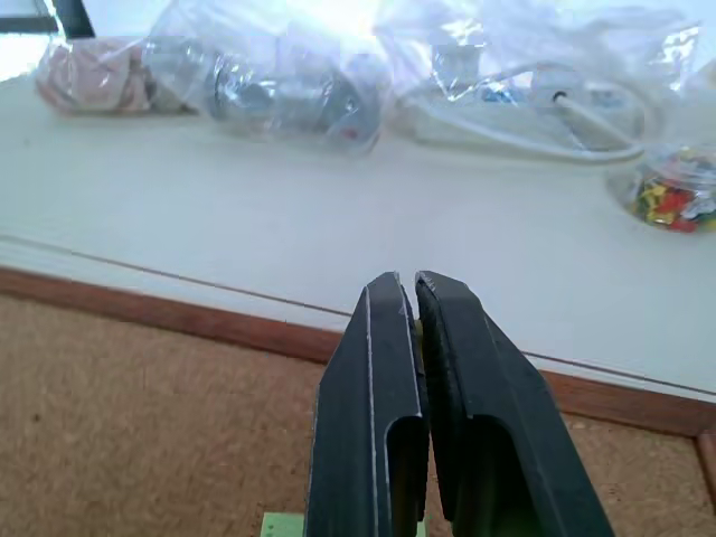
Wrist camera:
the surface at (361, 313) vs the surface at (213, 50) closest: The surface at (361, 313)
the surface at (218, 491) vs the surface at (534, 83) closest: The surface at (218, 491)
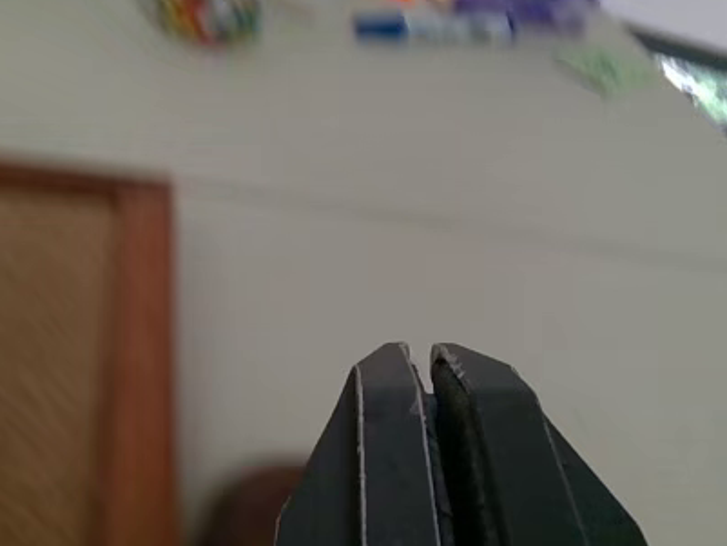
the surface at (283, 525) vs the surface at (126, 341) closest: The surface at (283, 525)
the surface at (48, 220) vs the surface at (301, 530) closest: The surface at (301, 530)
